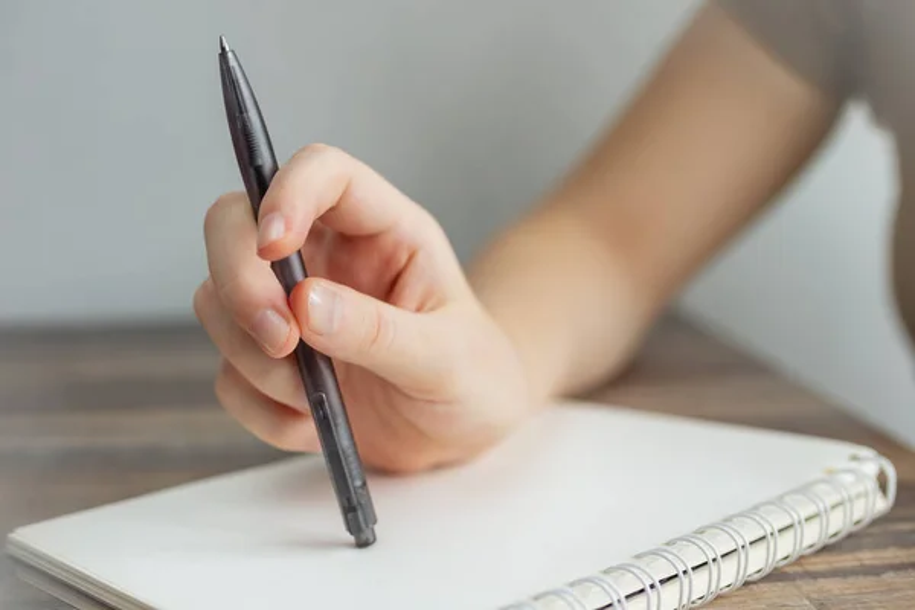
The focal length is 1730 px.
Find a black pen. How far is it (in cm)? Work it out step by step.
Location: (293, 275)
Edges: (220, 37), (366, 545)
Span in pixels = sqrt((366 - 220)^2 + (545 - 37)^2) = 529 px
Physical span ≈ 14.0 cm
Depth = focal length * physical span / span in pixels = 1730 * 14.0 / 529 = 45.8 cm
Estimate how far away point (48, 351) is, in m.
0.651
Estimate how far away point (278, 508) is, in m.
0.488
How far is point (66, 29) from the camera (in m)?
0.563
